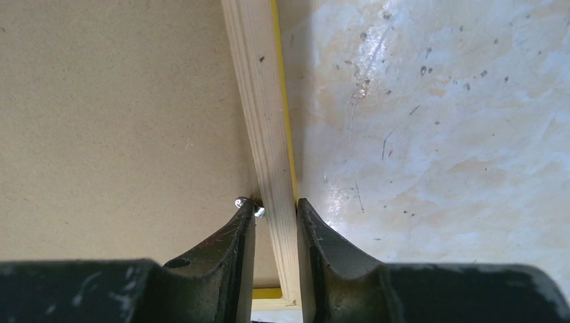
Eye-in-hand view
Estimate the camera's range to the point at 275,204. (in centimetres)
14.7 centimetres
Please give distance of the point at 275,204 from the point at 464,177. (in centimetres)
9.8 centimetres
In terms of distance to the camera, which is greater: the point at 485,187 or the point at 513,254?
the point at 513,254
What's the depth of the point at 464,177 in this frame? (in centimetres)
14.9 centimetres
